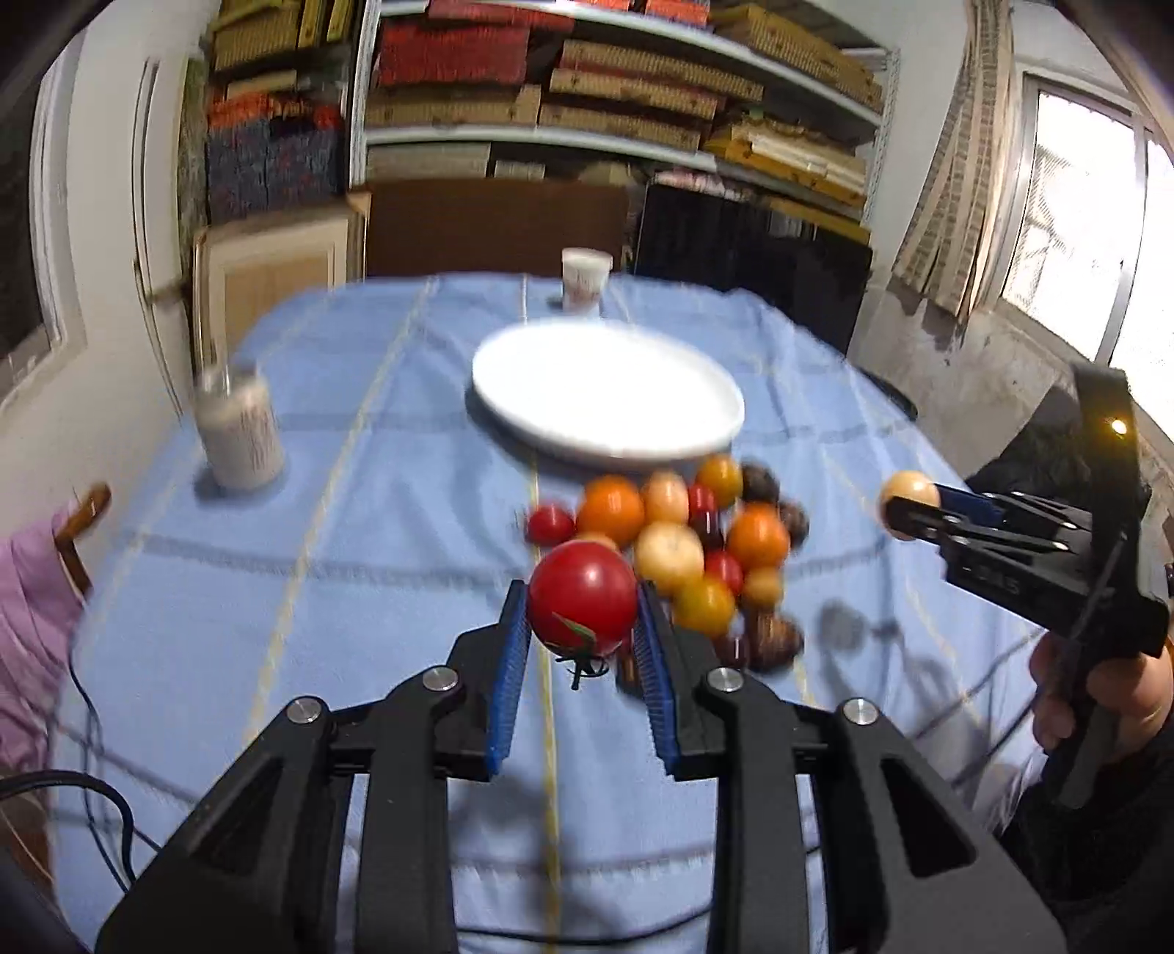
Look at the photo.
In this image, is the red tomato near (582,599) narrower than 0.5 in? no
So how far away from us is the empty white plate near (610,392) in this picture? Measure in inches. Estimated at 17.4 in.
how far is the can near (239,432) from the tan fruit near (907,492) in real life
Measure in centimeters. Somewhere around 41.3 cm.
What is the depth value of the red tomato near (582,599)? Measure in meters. The camera is 0.103 m from the red tomato near (582,599).
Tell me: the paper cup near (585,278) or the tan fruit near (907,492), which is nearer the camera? That's the tan fruit.
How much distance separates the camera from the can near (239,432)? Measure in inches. Close to 9.7 in.
